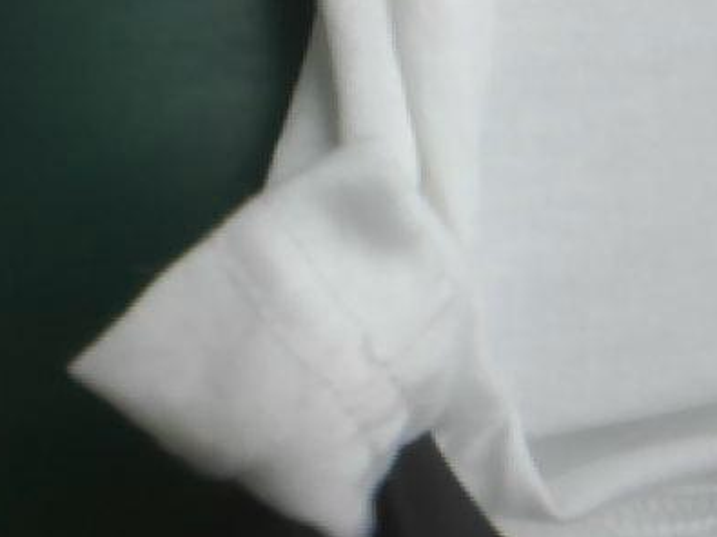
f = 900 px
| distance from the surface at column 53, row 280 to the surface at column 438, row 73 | 6.8 centimetres |
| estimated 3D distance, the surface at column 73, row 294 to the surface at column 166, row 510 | 3.8 centimetres |
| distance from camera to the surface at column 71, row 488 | 14.5 centimetres |
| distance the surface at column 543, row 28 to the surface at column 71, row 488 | 10.7 centimetres |
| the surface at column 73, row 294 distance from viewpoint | 14.2 centimetres |
